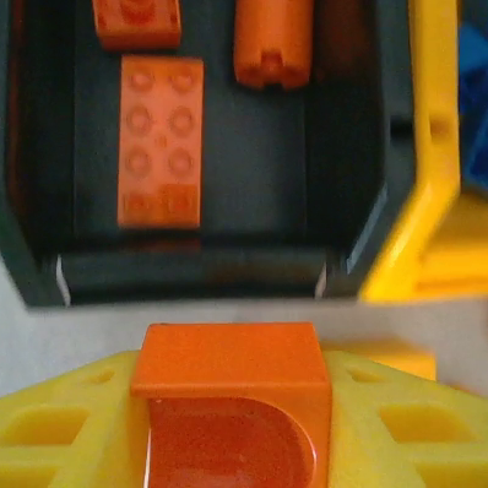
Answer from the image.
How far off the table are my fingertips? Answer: About 11.2cm
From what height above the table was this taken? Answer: About 20.6cm
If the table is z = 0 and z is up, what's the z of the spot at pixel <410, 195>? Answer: About 7.5cm
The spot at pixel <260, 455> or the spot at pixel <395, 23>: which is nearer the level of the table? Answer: The spot at pixel <395, 23>
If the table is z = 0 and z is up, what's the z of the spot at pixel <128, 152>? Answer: About 2.4cm
